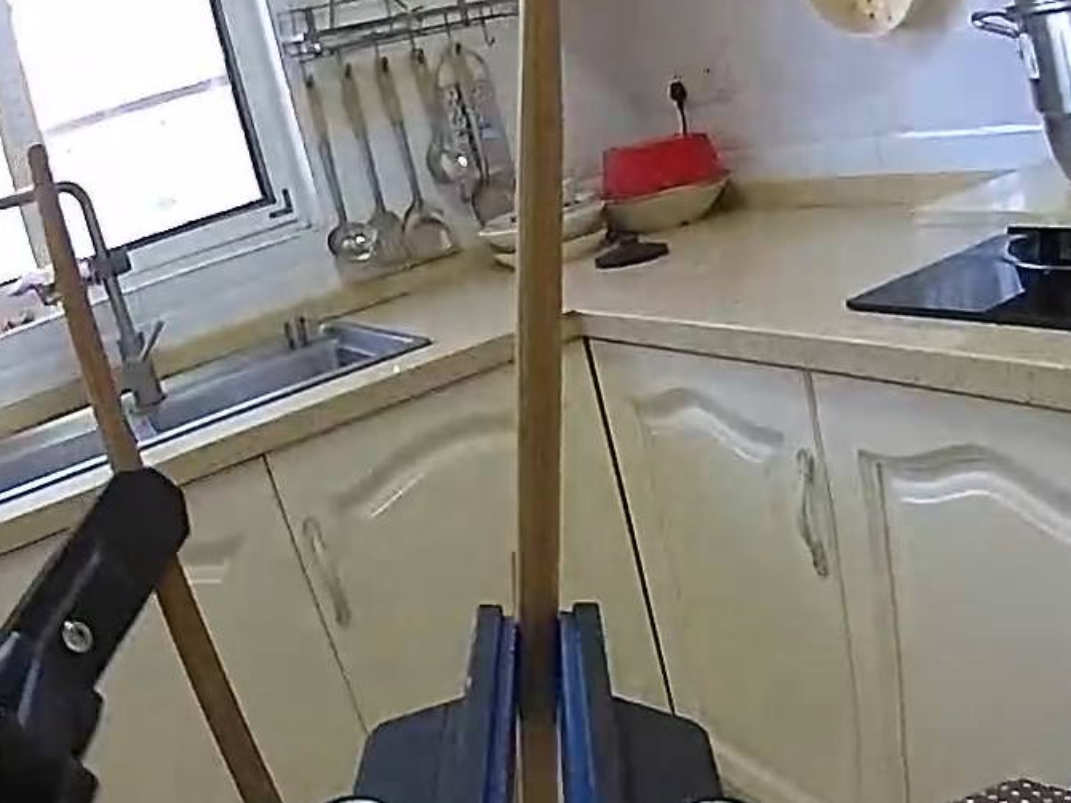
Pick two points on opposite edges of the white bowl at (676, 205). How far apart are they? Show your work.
True size: about 17.9 cm
Opposite edges: (610, 220), (720, 197)
Size in pixels = sqrt((720 - 610)^2 + (220 - 197)^2) = 112 px
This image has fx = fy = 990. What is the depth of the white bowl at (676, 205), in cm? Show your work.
Distance = focal length * true size / size in pixels = 990 * 17.9 / 112 = 158.2 cm
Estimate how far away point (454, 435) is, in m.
1.089
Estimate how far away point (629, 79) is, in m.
1.650
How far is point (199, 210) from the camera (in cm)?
147.8
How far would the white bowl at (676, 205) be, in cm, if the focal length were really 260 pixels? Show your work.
Distance = focal length * true size / size in pixels = 260 * 17.9 / 112 = 41.6 cm
